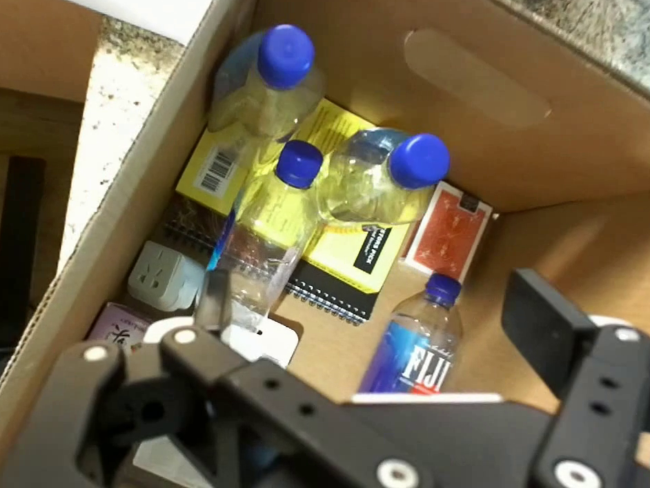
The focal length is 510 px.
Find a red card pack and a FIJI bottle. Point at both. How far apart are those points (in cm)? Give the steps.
Red card pack: pixel (449, 233), depth ≈ 50.0 cm
FIJI bottle: pixel (415, 343), depth ≈ 45.7 cm
Offset across the image ≈ 11.0 cm
Depth offset = 50.0 − 45.7 = 4.3 cm
Straight-line distance = √(offset across the image² + depth offset²) = √(11.0² + 4.3²) = 11.8 cm
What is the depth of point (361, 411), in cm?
9.6
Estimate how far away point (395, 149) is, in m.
0.299
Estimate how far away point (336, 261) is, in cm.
45.5
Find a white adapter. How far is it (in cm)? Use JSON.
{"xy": [163, 275], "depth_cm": 42.4}
